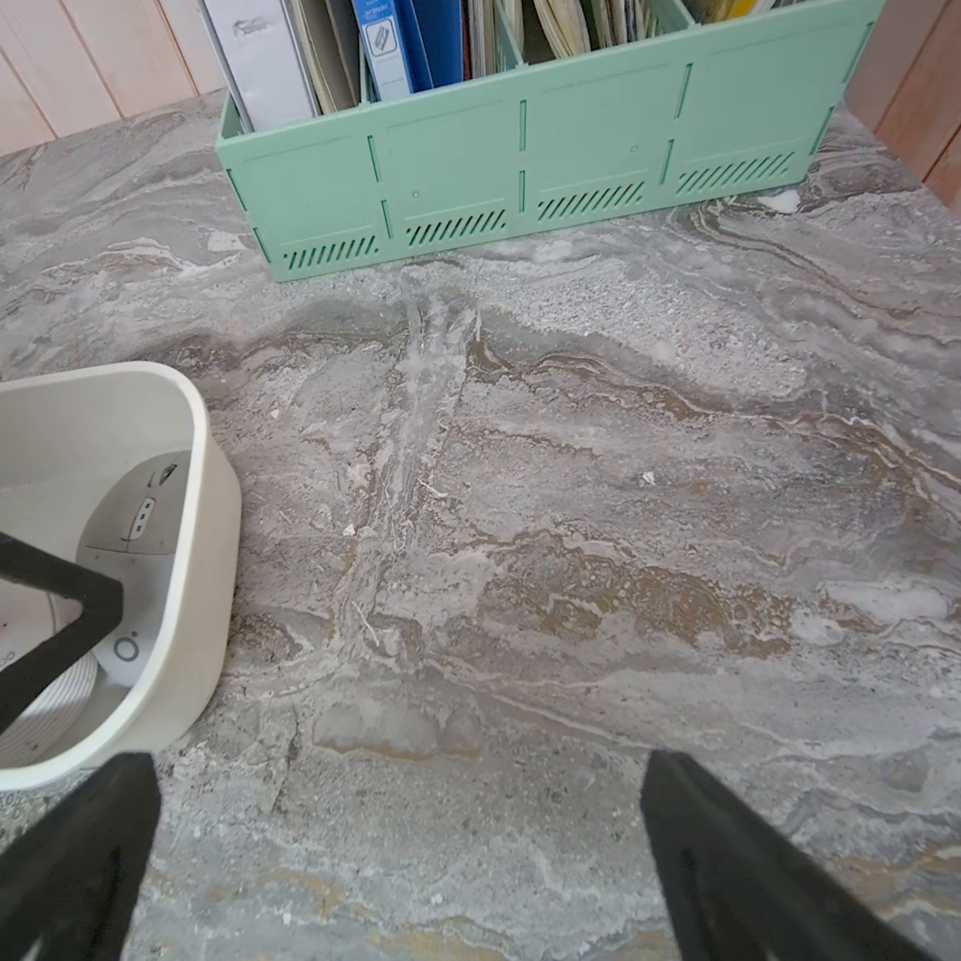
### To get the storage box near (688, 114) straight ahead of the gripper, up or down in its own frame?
up

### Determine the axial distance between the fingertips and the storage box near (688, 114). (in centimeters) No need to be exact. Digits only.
27

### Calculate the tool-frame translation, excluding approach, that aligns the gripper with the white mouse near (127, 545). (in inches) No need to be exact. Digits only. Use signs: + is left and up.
(5, -2)

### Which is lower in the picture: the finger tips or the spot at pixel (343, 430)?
the finger tips

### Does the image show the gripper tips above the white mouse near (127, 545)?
no

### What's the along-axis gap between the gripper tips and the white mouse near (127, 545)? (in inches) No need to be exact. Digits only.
5

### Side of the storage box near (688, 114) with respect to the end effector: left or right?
right

